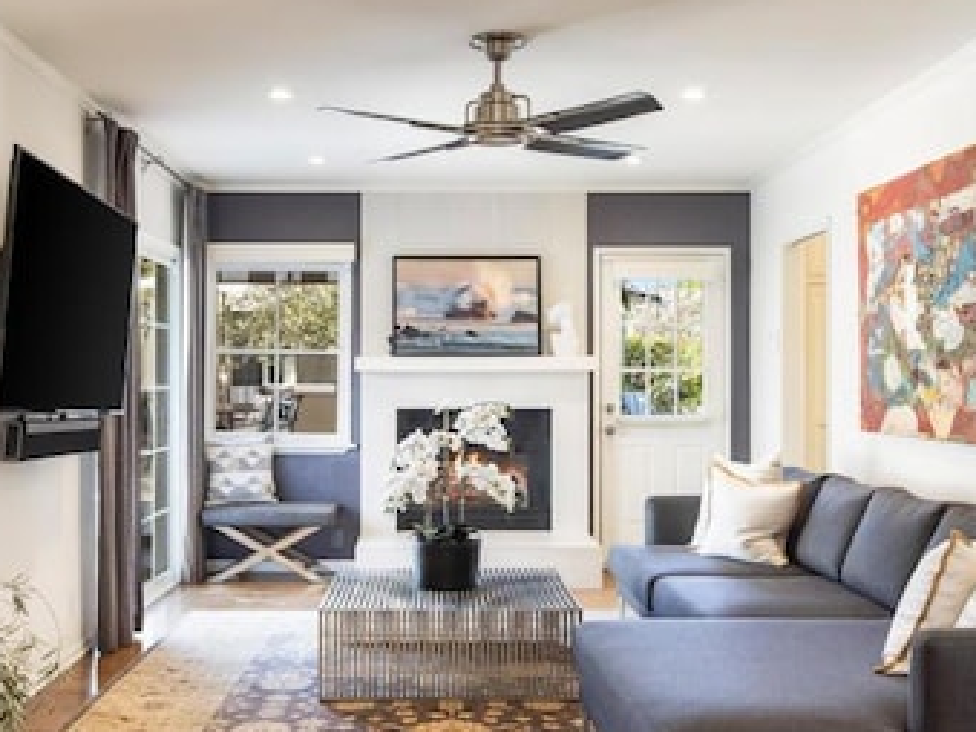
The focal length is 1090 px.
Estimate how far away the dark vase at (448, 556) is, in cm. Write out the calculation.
Endpoints: (448, 530), (448, 592)
Physical size ≈ 24.5 cm
Apparent size = 592 - 530 = 62 px
Depth = focal length × physical size / apparent size = 1090 × 24.5 / 62 = 430.7 cm
